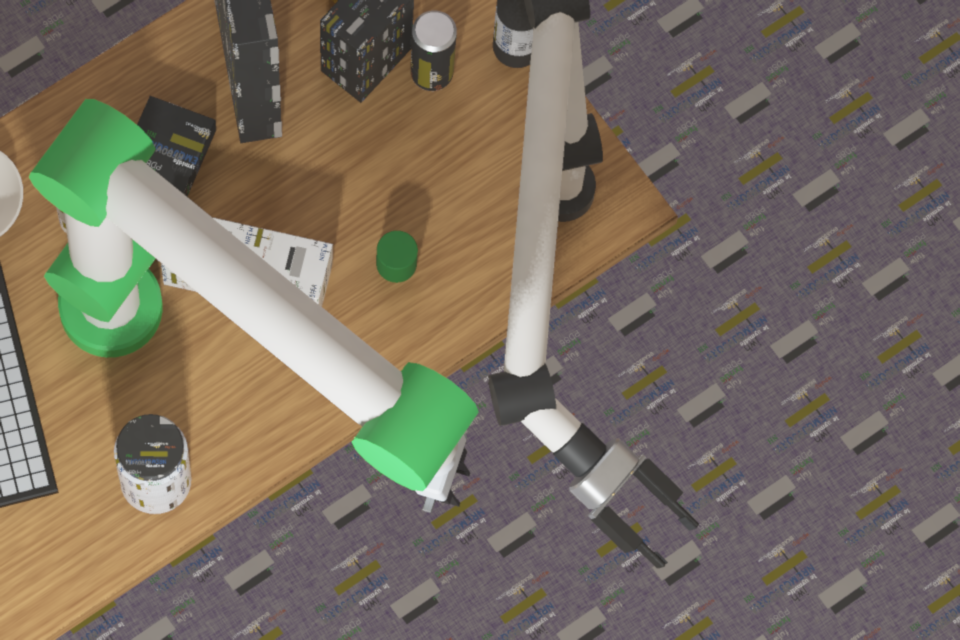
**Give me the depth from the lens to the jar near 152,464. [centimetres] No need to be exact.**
422 cm

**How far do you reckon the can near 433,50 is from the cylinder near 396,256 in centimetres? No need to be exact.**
25 cm

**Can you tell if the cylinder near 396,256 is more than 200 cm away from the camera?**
Yes

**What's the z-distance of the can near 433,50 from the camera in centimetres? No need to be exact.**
441 cm

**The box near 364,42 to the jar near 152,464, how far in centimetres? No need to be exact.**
57 cm

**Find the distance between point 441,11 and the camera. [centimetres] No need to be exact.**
457 cm

